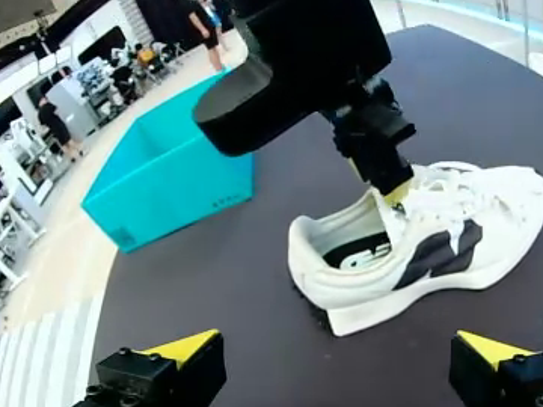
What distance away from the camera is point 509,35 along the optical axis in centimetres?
233.6

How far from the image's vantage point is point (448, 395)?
0.672 feet

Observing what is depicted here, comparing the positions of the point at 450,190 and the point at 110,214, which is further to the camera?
the point at 110,214

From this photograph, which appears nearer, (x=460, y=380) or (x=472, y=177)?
(x=460, y=380)

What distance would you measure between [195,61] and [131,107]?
1625 mm

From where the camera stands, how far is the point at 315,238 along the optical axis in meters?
0.294

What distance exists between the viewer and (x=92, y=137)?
6.067 metres

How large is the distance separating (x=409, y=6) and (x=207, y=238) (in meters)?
5.424

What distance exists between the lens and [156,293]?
1.540ft

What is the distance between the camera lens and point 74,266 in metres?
2.473

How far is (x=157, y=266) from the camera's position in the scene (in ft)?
1.700

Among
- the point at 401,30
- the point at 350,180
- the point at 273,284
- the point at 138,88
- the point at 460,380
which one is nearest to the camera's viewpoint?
the point at 460,380

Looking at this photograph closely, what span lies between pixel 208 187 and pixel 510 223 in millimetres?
428

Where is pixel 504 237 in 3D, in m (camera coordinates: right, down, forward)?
(0.212, 0.031, 0.236)

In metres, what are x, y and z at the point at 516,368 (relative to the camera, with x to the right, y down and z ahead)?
(0.060, 0.043, 0.055)

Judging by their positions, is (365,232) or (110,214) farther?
(110,214)

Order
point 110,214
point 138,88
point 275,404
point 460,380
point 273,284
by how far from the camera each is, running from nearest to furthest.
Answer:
point 460,380 → point 275,404 → point 273,284 → point 110,214 → point 138,88

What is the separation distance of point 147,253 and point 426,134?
0.529 m

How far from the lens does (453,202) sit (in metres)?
0.235

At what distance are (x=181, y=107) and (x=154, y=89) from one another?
20.462 feet

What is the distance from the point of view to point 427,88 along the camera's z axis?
57.0 centimetres

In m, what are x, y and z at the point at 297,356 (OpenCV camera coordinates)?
(0.022, 0.157, 0.301)

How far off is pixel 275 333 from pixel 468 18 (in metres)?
4.434
